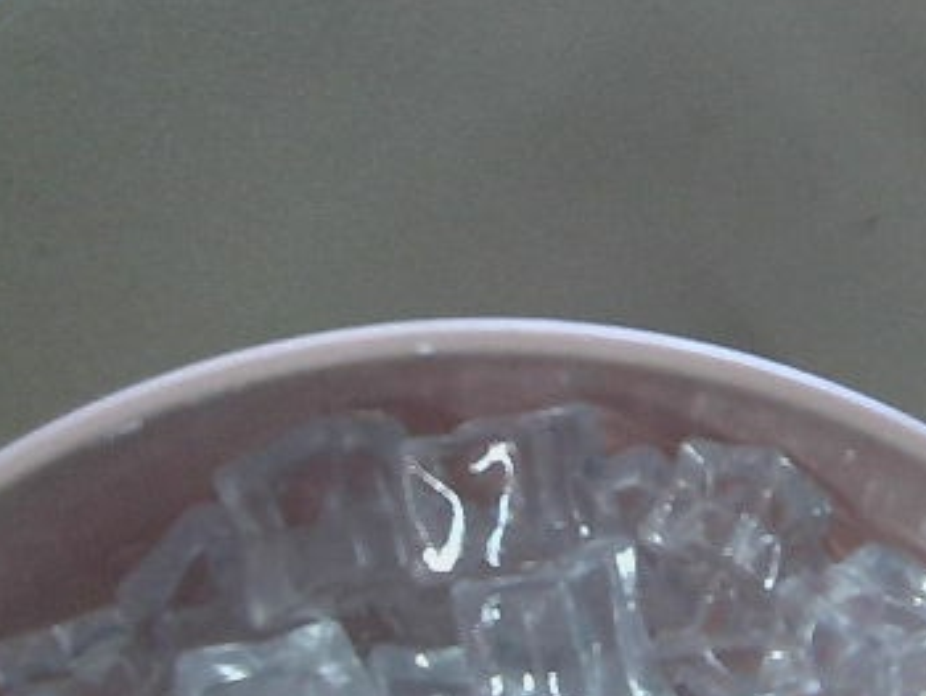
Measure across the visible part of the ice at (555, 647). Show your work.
Physical span ≈ 2.5 cm
Opposite edges: (472, 669), (642, 626)
Span in the image = sqrt((642 - 472)^2 + (669 - 626)^2) = 175 px
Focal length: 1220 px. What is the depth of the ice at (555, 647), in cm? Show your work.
Distance from the camera = focal length * physical span / span in the image = 1220 * 2.5 / 175 = 17.4 cm
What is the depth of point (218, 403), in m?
0.134
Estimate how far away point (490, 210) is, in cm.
22.5
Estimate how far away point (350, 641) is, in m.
0.175
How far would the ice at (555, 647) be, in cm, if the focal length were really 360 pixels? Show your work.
Distance from the camera = focal length * physical span / span in the image = 360 * 2.5 / 175 = 5.1 cm
